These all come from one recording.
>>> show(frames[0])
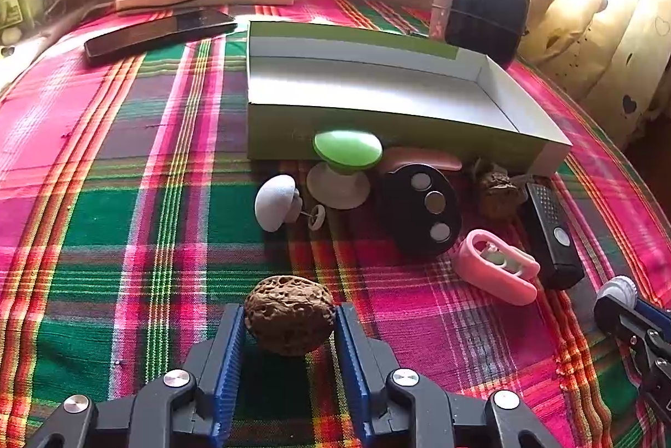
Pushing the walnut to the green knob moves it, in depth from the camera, farther
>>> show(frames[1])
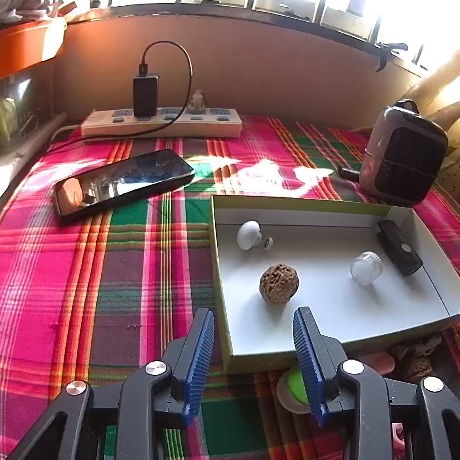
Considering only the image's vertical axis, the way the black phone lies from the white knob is up.
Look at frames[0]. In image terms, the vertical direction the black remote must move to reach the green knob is up.
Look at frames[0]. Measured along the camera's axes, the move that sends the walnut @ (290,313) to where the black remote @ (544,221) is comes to 144 millimetres right, 30 millimetres up and 48 millimetres forward.
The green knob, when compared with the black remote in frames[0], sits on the left.
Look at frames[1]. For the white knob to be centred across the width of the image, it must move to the left.
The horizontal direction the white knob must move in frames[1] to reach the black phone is left.
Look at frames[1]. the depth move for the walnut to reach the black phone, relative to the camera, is farther
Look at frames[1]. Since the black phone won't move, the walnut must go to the left in the image to meet it.
